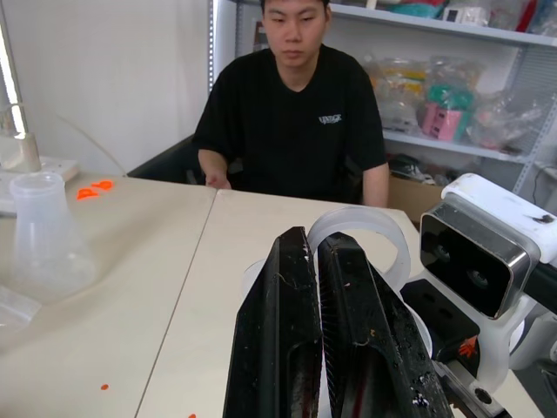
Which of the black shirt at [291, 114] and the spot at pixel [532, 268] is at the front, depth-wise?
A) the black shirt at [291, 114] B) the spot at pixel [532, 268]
B
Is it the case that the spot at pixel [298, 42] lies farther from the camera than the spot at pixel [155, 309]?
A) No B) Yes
B
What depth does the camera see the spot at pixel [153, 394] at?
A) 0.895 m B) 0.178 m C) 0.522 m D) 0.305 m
D
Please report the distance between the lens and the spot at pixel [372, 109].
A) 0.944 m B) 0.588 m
A
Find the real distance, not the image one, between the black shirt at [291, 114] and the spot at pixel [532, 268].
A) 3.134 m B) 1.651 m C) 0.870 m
C
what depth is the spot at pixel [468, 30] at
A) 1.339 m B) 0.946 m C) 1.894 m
A
